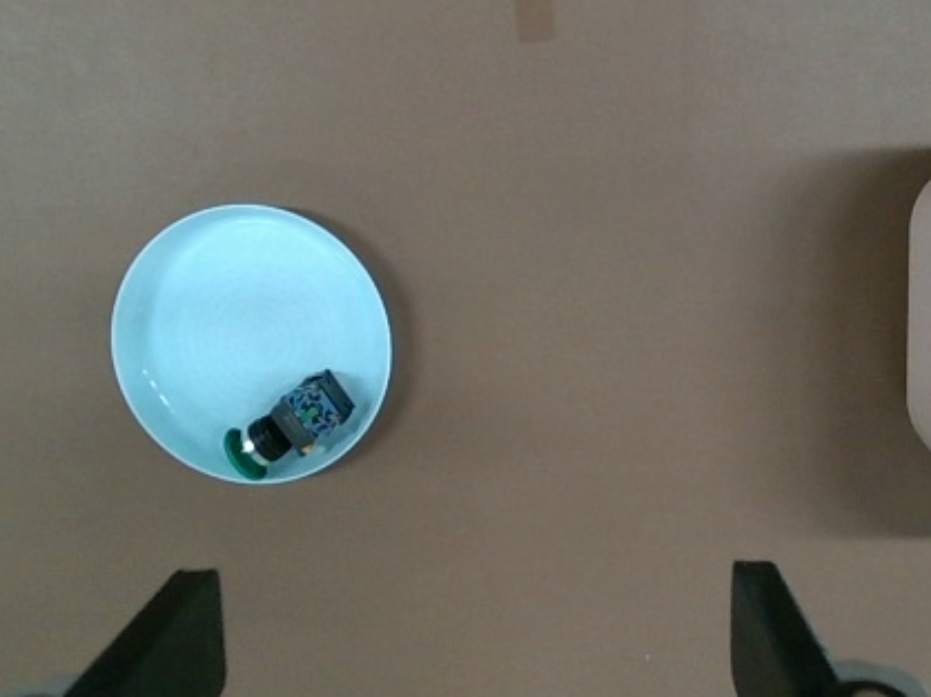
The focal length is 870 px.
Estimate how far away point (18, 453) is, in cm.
59.5
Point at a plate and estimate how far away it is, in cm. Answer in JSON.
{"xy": [246, 299], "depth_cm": 57.0}
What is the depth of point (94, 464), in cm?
59.3
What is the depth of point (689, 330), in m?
0.561
